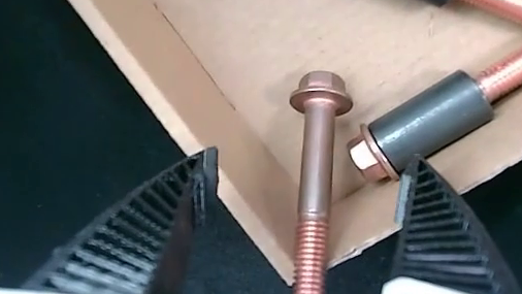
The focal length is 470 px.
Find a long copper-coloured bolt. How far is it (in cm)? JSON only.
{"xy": [455, 107], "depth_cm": 14.8}
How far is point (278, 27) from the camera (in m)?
0.18
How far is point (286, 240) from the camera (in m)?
0.16
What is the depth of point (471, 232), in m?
0.09
